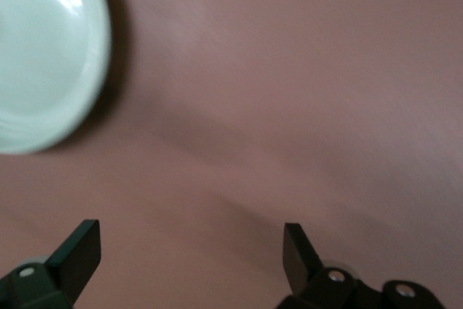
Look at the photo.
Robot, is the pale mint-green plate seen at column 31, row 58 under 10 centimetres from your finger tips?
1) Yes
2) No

2)

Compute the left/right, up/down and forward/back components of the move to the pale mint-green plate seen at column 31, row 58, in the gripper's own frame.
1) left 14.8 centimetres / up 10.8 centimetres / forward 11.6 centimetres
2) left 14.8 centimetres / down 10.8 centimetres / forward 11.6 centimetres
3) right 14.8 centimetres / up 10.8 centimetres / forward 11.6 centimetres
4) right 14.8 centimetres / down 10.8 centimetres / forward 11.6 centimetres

1)

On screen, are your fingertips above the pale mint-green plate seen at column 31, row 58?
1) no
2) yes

1)

